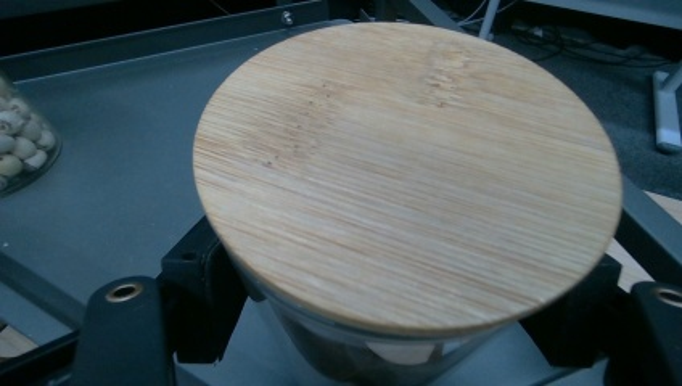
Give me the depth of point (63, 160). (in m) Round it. Looks like 0.22 m.
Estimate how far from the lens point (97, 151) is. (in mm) Close to 219 mm.
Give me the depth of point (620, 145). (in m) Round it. Looks like 1.31 m.
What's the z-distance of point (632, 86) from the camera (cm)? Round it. That's 154 cm.
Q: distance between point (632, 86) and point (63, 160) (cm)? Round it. My estimate is 203 cm.
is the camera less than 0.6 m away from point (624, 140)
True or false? False
